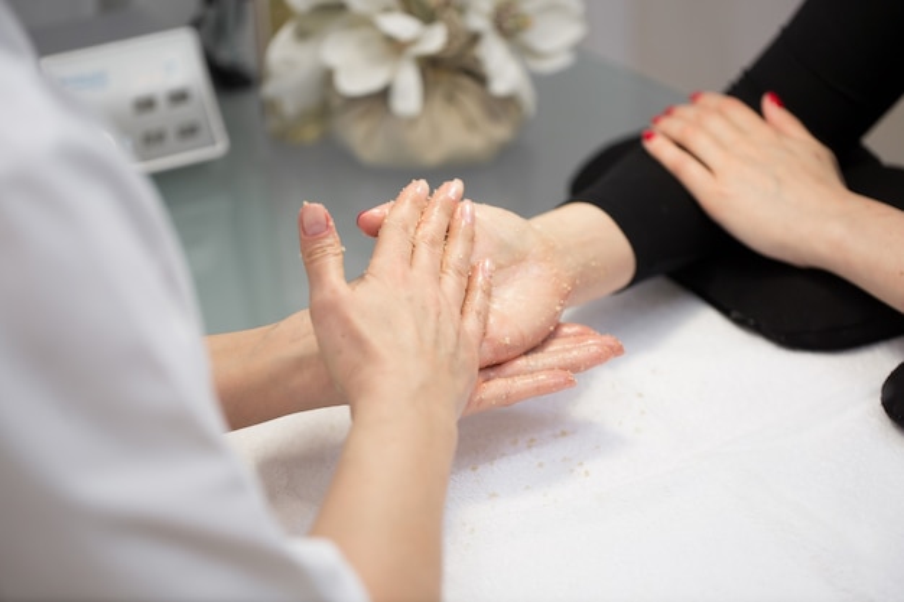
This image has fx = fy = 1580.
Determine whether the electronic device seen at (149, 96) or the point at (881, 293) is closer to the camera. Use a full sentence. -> When the electronic device seen at (149, 96) and the point at (881, 293) are compared by distance to the camera, the closer is the point at (881, 293).
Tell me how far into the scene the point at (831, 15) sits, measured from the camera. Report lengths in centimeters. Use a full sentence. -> The camera is separated from the point at (831, 15) by 118.9 cm.
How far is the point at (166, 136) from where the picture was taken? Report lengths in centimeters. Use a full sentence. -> The range from the camera to the point at (166, 136) is 141.9 cm.
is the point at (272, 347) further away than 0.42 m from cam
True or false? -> True
